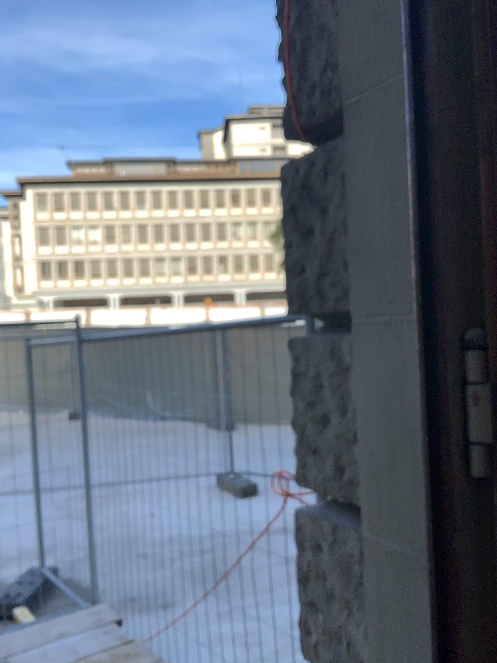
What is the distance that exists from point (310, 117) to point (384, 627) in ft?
4.29

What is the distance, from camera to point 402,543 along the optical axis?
52.7 inches

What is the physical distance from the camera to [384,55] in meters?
1.34

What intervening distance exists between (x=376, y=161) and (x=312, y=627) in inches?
50.6

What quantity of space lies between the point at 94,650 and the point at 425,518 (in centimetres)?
287

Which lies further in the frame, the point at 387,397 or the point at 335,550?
the point at 335,550

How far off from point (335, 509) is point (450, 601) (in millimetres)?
683

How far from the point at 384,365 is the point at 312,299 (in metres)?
0.38

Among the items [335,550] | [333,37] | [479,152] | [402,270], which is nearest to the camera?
[479,152]

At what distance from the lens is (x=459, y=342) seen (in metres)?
1.00

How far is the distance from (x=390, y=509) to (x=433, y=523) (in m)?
0.40

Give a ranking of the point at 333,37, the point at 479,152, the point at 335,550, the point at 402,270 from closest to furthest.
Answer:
the point at 479,152 → the point at 402,270 → the point at 333,37 → the point at 335,550

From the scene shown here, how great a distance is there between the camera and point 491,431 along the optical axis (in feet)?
3.11

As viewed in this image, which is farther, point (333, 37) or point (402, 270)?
point (333, 37)

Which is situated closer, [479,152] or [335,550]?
[479,152]

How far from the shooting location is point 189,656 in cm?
361

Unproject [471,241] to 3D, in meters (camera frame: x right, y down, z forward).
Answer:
(0.36, -0.15, 1.01)

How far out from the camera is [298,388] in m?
1.83

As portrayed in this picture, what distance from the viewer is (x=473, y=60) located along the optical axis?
0.96 m

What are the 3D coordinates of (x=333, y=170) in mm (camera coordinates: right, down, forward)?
(207, -397, 1529)

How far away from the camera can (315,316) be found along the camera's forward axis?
1.72 metres

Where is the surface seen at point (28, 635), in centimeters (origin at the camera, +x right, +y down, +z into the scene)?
(-122, 168, 347)

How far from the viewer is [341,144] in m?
1.49
